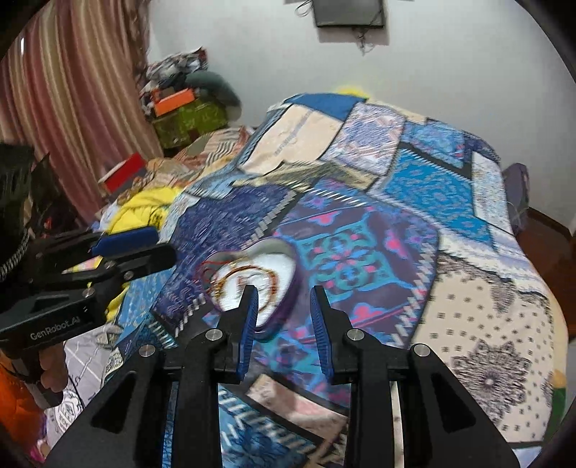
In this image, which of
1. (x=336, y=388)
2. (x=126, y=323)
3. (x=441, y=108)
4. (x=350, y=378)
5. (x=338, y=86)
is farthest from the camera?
(x=338, y=86)

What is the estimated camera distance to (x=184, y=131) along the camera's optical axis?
4.396 ft

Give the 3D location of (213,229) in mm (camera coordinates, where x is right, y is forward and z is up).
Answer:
(-91, 292, 12)

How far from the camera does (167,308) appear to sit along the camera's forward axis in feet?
0.769

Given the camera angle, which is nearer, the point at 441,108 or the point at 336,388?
the point at 336,388

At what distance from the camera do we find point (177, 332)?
0.208 m

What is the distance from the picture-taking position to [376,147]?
0.500m

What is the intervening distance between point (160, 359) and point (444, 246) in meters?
0.301

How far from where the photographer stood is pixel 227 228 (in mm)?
294

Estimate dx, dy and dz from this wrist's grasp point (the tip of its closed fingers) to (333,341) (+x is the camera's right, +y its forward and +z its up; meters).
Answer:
(0.019, -0.053, -0.003)

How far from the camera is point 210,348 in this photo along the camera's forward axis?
6.8 cm

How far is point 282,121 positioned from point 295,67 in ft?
3.128

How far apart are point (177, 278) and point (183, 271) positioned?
0.50 inches

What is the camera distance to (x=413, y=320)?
18.3 cm

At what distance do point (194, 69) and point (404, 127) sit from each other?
4.882 ft

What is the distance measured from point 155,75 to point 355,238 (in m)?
1.858

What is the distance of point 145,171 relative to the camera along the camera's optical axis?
0.972 meters

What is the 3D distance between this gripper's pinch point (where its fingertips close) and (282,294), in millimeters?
73

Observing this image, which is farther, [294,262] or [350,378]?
[294,262]

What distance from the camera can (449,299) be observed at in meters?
0.180

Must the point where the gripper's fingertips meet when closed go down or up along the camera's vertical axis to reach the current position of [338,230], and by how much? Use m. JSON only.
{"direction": "up", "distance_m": 0.046}

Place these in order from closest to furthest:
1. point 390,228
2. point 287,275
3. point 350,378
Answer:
1. point 350,378
2. point 287,275
3. point 390,228

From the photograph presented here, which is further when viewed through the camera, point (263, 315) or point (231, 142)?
point (231, 142)

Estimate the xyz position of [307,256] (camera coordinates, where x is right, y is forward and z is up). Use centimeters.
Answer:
(3.0, 25.0, -2.1)

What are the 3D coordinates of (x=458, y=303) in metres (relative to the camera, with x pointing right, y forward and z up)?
(0.191, 0.175, -0.070)

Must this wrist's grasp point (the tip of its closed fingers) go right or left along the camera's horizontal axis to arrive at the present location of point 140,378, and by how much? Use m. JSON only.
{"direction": "left", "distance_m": 0.045}

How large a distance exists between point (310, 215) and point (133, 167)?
46.19 inches
